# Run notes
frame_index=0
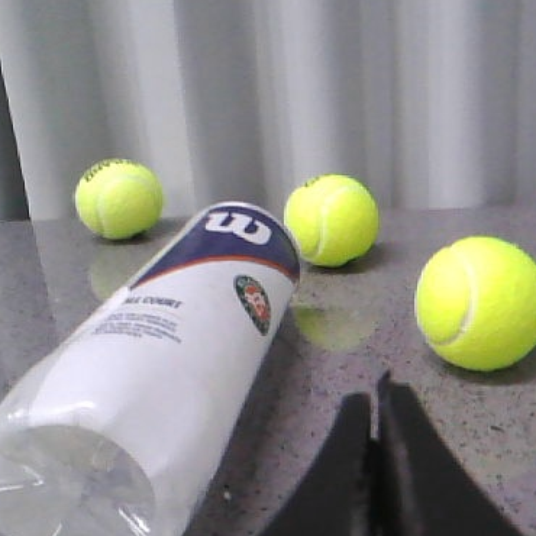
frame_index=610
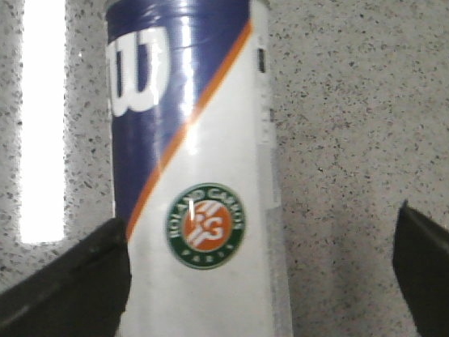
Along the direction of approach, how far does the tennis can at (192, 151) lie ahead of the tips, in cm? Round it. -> 1 cm
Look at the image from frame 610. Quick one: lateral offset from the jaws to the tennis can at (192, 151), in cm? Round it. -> 2 cm to the left
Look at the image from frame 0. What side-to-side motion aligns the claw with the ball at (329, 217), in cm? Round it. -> 3 cm to the left
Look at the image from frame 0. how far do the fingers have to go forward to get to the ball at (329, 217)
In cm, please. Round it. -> 36 cm
